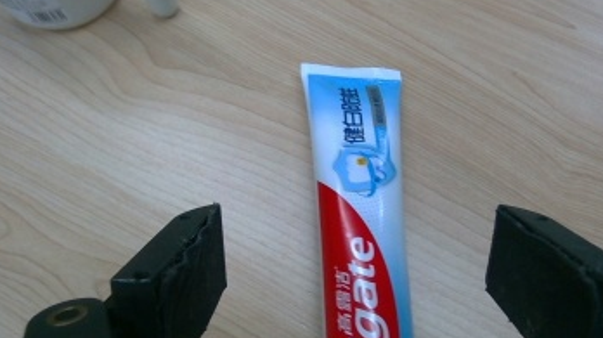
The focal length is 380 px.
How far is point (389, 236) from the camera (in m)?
0.168
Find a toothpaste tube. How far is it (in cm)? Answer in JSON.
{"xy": [352, 94], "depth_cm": 20.4}
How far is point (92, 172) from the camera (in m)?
0.197
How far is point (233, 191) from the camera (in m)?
0.197
